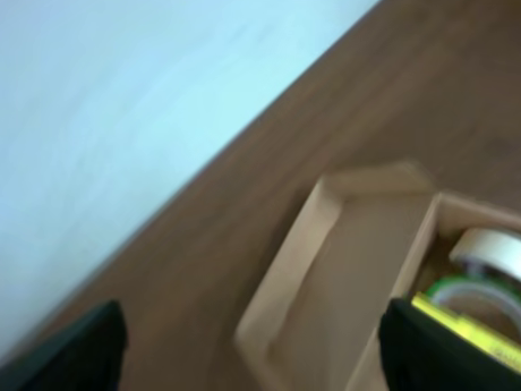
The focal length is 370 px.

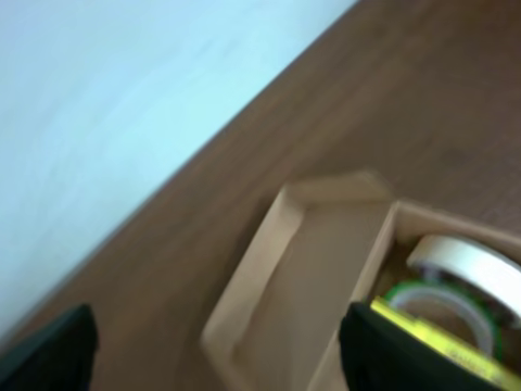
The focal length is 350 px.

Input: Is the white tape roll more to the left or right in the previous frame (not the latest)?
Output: right
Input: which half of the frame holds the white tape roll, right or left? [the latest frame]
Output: right
